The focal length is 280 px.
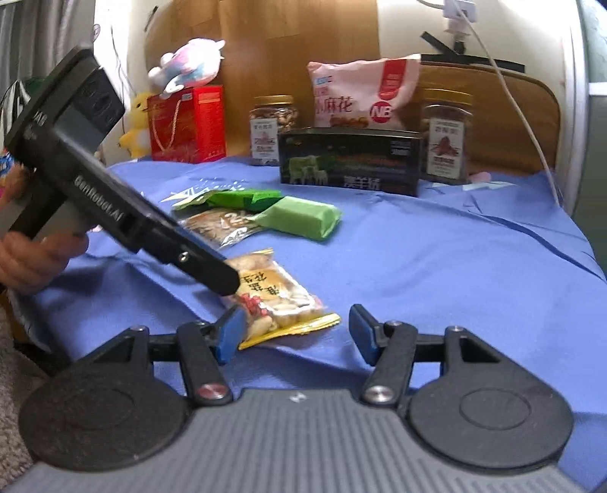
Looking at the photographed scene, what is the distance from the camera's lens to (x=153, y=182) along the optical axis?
0.50 m

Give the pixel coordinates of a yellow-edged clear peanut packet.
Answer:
(273, 300)

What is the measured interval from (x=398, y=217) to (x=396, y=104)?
0.874ft

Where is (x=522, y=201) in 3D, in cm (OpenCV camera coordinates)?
(34.1, -6.1, 32.0)

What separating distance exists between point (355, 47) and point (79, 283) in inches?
24.38

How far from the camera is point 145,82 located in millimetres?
776

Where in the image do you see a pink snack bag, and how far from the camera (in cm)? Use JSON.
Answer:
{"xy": [360, 95], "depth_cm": 46.5}

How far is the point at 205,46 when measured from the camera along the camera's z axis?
1.807ft

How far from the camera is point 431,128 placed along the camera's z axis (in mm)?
403

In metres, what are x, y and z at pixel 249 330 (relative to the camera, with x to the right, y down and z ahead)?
(-0.026, 0.049, 0.150)

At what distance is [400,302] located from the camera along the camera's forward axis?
179 mm

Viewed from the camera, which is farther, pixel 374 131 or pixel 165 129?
pixel 165 129

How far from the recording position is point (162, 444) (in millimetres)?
36

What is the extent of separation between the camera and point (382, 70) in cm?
43.8

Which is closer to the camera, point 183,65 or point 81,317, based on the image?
point 81,317

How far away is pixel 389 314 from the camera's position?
0.17 metres

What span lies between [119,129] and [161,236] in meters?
1.04

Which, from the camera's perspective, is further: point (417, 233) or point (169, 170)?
point (169, 170)

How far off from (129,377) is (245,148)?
0.71 m
